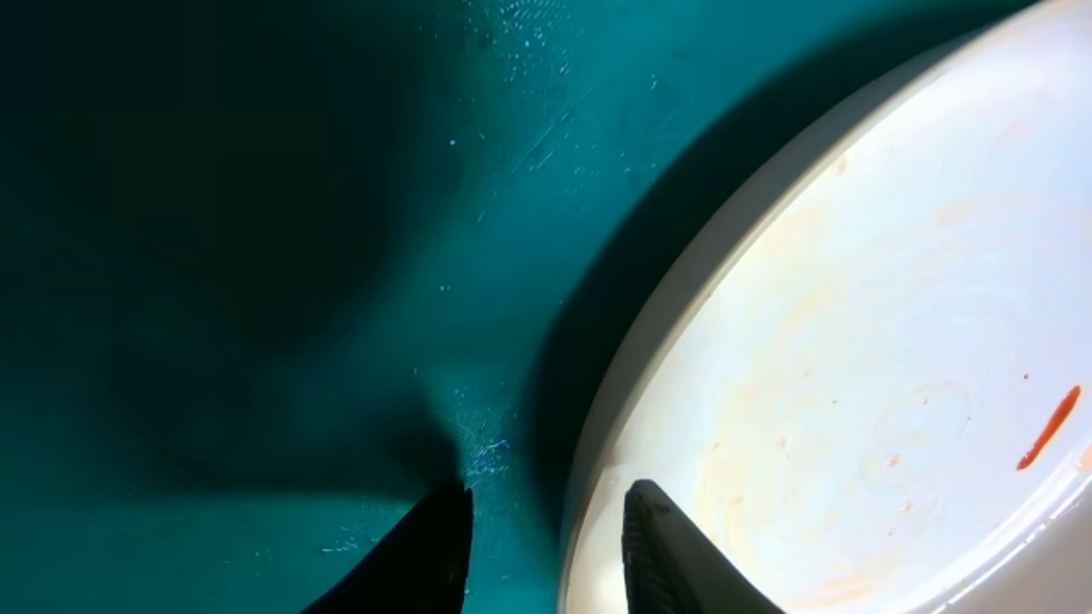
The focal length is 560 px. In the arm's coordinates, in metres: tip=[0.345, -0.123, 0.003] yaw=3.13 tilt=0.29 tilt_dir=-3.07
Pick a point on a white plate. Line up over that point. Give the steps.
White plate: pixel (828, 406)
Where the gripper would land: (532, 474)
Gap right in the image ≈ 0.064 m
Gap up in the image ≈ 0.005 m
Image right, in the arm's axes = (cos(yaw), sin(yaw)) = (cos(3.13), sin(3.13)) = (-1.000, 0.012)
Image up, in the arm's axes = (-sin(yaw), cos(yaw)) = (-0.012, -1.000)
Move = gap right × image right + gap up × image up = 0.064 × (-1.000, 0.012) + 0.005 × (-0.012, -1.000) = (-0.064, -0.004) m
Goal = tip + move = (0.345, -0.123) + (-0.064, -0.004) = (0.281, -0.127) m
Distance to move = √((-0.064)² + (-0.004)²) = 0.064 m
Already lined up (within 0.02 m)? 0.064 ≥ 0.02, so no
